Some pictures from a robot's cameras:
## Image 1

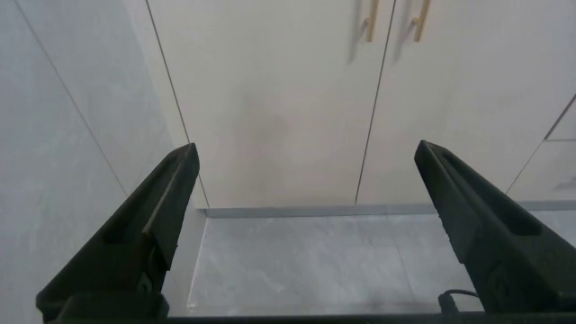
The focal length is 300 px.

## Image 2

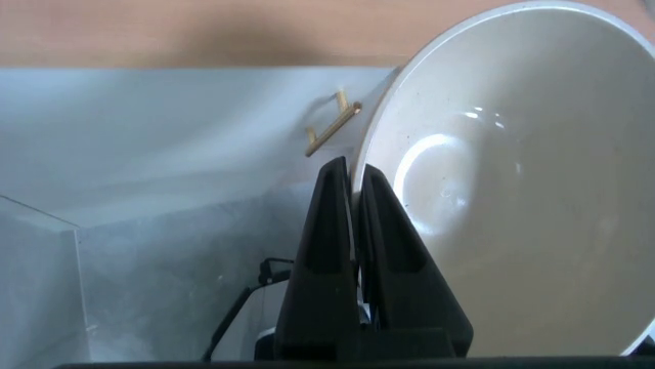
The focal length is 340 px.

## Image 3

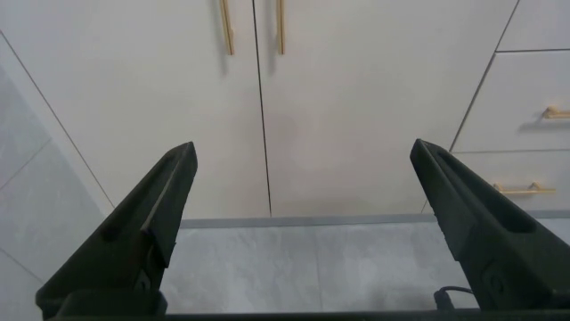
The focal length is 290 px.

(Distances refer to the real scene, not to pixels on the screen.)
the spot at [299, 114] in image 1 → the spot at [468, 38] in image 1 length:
316 mm
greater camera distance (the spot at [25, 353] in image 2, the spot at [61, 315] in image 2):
the spot at [61, 315] in image 2
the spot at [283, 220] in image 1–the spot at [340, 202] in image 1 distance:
226 mm
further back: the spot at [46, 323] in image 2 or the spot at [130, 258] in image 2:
the spot at [130, 258] in image 2
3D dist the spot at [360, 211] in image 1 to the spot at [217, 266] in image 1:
456 mm
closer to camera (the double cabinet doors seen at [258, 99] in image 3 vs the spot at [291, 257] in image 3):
the double cabinet doors seen at [258, 99] in image 3
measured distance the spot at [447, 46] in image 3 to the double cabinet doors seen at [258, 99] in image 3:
316 mm
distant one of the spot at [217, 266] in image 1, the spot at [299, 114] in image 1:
the spot at [217, 266] in image 1
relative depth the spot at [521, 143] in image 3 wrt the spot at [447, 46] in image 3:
134 mm
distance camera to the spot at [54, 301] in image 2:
650 mm
